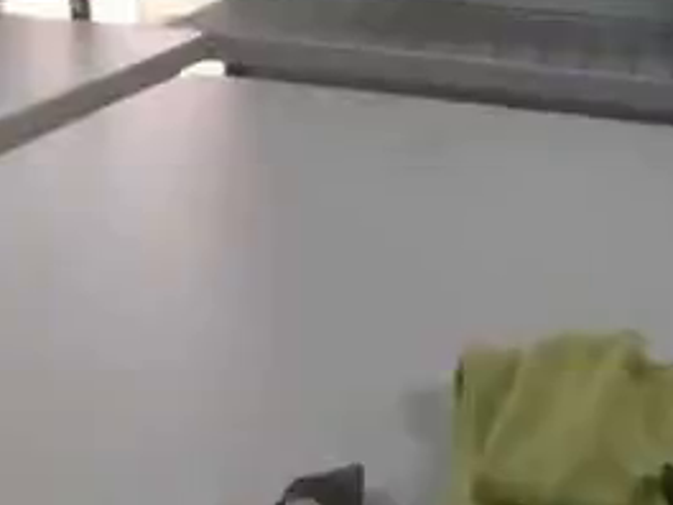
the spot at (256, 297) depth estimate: 33.8 cm
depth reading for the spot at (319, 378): 28.4 cm
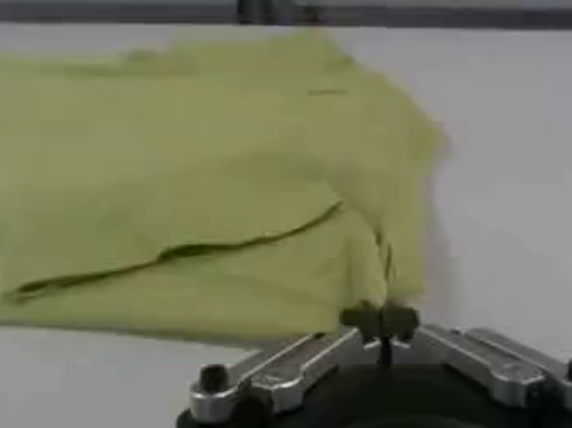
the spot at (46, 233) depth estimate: 30.8 cm
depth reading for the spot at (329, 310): 24.9 cm
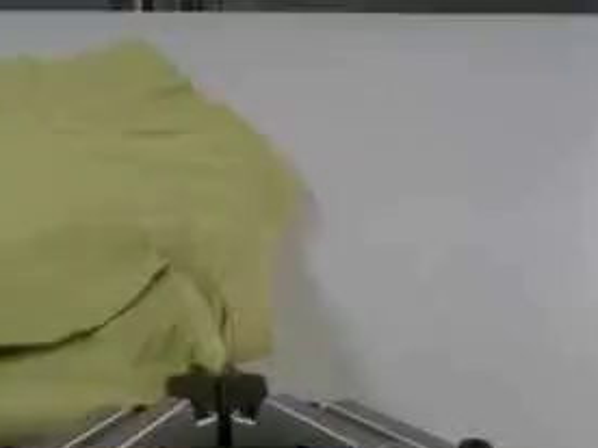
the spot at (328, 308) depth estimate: 27.9 cm
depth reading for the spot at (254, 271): 28.6 cm
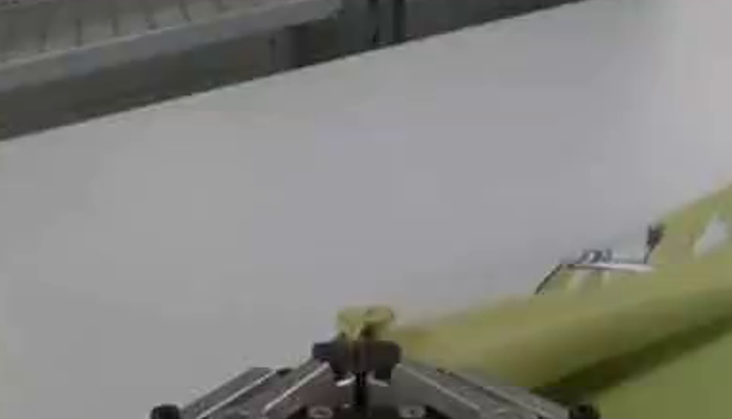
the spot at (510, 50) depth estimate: 55.9 cm
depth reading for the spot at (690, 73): 49.0 cm
